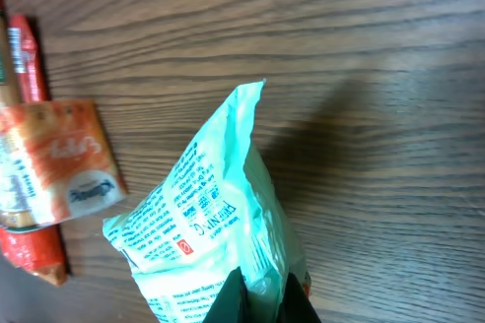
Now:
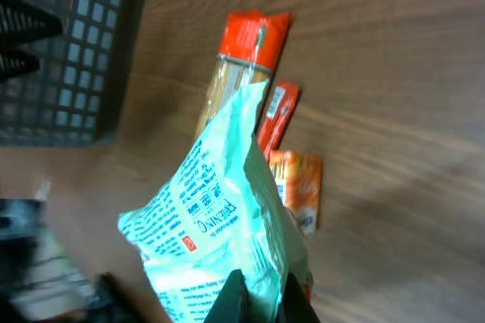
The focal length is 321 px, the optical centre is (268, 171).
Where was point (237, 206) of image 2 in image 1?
moved
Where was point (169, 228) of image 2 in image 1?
moved
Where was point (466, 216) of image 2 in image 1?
hidden
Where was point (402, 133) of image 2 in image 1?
[144, 19]
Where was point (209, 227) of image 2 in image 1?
moved
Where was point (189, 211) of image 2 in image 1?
moved
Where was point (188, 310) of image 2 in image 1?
moved
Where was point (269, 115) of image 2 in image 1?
[20, 70]
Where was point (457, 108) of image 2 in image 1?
out of view
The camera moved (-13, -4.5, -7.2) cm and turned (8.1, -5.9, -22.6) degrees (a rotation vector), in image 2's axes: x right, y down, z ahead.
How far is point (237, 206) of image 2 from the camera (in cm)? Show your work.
In image 1: it moved, so can't triangulate
Depth ≈ 9.0 cm
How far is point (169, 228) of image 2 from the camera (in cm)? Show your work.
In image 1: it moved, so can't triangulate
Depth ≈ 11.1 cm
